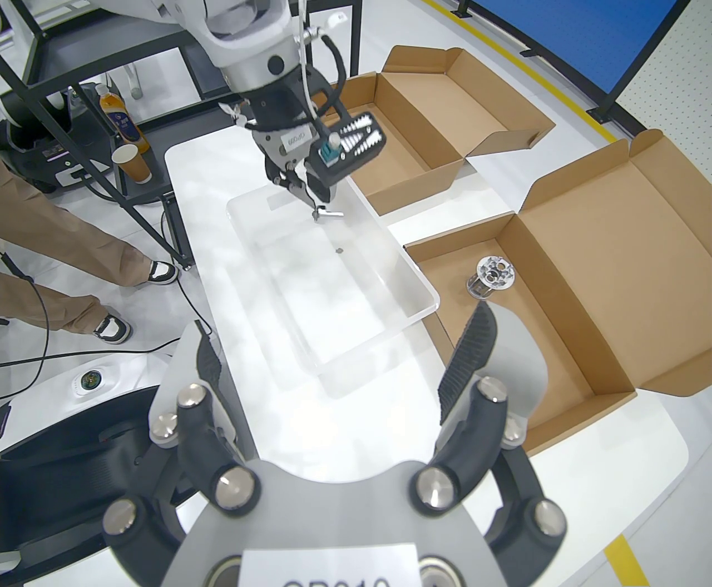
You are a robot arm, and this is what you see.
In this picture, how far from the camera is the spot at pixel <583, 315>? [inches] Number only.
14.9
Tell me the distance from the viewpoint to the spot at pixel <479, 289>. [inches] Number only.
17.1
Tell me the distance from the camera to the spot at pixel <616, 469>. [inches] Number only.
13.8
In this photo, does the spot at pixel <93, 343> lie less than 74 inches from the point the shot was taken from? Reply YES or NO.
YES
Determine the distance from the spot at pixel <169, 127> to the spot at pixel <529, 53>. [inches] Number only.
97.4
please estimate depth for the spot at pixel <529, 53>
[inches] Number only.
70.1
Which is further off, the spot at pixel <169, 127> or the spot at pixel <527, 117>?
spot at pixel <169, 127>
